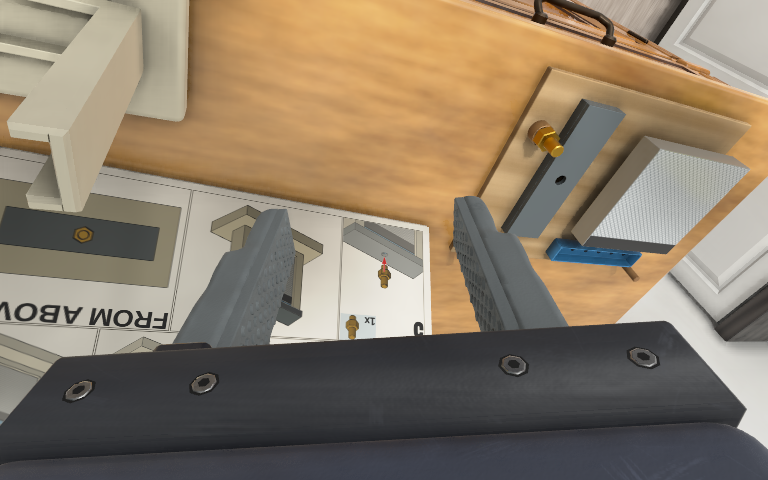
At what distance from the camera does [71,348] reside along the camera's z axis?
0.333 metres

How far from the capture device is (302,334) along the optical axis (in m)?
0.414

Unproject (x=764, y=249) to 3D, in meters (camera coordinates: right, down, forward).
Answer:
(0.856, 0.021, 0.974)

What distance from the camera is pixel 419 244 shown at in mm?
504

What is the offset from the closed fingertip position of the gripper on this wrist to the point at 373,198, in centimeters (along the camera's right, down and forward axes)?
(-0.7, -4.0, 31.2)

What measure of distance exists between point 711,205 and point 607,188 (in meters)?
0.146

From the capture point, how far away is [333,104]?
1.283 feet

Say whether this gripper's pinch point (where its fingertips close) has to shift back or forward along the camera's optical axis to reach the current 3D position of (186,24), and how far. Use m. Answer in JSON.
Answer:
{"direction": "forward", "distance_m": 0.138}

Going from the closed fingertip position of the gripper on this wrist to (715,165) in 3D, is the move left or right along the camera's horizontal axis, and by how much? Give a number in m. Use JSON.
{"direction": "right", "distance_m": 0.374}

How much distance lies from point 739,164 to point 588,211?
6.76 inches

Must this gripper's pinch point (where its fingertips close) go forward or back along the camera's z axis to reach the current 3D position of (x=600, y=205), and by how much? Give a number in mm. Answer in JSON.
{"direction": "forward", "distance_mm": 347}

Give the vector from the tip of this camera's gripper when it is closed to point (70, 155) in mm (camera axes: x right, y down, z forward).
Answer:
(-126, -30, 16)

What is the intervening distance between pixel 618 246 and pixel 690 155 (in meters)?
0.134

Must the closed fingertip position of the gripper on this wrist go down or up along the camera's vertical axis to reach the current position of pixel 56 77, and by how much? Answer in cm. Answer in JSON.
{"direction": "up", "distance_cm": 6.9}

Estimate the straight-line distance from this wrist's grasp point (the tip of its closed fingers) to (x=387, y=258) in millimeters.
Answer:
317

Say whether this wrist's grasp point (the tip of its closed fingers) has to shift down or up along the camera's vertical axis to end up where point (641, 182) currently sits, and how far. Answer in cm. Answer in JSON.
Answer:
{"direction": "up", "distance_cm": 5.8}

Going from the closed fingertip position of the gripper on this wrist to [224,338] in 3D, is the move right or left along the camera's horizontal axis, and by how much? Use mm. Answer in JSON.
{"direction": "left", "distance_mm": 32}

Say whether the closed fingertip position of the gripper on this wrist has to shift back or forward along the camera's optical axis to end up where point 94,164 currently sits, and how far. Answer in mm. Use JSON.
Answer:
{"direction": "forward", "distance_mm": 48}

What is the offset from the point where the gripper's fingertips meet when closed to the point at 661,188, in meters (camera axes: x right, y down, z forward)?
(0.318, -0.053, 0.325)

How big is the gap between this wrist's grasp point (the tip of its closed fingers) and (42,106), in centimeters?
14.7
